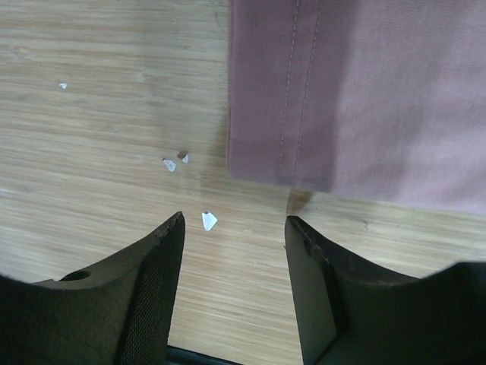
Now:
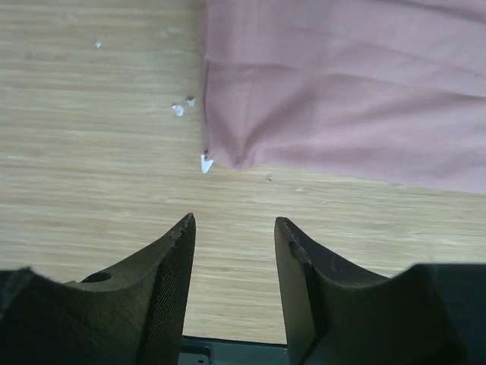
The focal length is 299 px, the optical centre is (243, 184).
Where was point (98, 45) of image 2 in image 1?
[63, 86]
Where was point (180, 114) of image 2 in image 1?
[172, 169]
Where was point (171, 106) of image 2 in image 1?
[161, 160]
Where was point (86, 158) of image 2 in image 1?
[76, 200]
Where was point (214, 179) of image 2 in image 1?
[219, 237]
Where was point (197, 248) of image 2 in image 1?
[203, 291]
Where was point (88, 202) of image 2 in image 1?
[86, 238]
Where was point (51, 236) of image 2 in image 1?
[58, 259]
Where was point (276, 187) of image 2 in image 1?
hidden
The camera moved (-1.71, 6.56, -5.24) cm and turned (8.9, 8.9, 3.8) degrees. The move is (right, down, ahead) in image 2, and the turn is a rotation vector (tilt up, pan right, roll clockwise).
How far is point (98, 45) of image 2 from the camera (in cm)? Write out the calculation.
Match in image 1: (63, 86)
Lens distortion: small
Corrected for the turn = (63, 86) rotated by (-8.9, -8.9, -3.8) degrees = (-4, 142)
Parallax in x = -4 − 98 = -102 px
Pixels from centre = -4 − 243 = -247 px
Depth = (focal length × move right − pixels from centre × move ahead) ÷ parallax = (299 × (-1.71) − (-247) × (-5.24)) ÷ (-102) = (-511.29 − 1294.28) ÷ (-102) = -1805.57 ÷ (-102) = 17.7 cm
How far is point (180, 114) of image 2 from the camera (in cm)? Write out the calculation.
Match in image 1: (172, 169)
Lens distortion: small
Corrected for the turn = (172, 169) rotated by (-8.9, -8.9, -3.8) degrees = (121, 223)
Parallax in y = 223 − 114 = 109 px
Pixels from centre = 223 − 184 = 39 px
Depth = (focal length × move down − pixels from centre × move ahead) ÷ parallax = (299 × 6.56 − 39 × (-5.24)) ÷ 109 = (1961.44 − (-204.36)) ÷ 109 = 2165.8 ÷ 109 = 19.9 cm
